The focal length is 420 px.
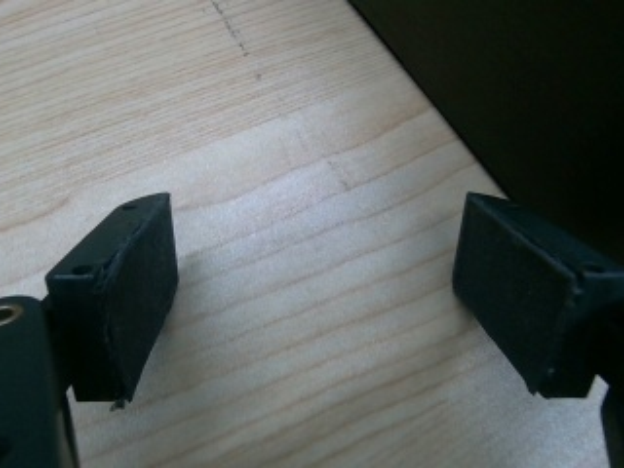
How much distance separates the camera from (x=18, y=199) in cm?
10.8

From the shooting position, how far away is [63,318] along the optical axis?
0.064 metres

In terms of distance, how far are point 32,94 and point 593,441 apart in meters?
0.173

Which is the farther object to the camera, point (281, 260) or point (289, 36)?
point (289, 36)

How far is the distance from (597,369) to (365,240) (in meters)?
0.056

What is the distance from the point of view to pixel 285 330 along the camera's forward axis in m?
0.100

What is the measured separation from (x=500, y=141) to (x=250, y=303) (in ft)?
0.247

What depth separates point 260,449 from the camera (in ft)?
0.292

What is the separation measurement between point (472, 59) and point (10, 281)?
12.7cm

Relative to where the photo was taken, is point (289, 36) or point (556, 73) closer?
point (556, 73)

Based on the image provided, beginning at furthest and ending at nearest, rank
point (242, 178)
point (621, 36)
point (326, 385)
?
point (242, 178) → point (326, 385) → point (621, 36)

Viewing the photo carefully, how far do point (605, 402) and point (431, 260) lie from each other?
0.159 feet

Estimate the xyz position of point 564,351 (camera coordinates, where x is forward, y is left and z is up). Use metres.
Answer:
(0.070, -0.040, -0.019)

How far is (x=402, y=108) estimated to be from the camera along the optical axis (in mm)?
130

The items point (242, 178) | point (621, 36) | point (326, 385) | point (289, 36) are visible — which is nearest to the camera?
point (621, 36)

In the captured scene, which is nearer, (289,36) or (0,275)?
(0,275)

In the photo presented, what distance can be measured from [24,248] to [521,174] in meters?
0.127

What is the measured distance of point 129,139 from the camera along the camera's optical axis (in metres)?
0.119

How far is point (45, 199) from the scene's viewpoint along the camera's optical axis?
10.9cm

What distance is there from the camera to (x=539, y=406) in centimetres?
9.7

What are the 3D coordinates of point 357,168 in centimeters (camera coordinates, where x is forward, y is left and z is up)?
(12.0, -1.3, 1.8)

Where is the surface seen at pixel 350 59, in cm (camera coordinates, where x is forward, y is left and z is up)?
(13.7, -1.2, 5.6)

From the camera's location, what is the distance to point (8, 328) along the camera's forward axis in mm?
59
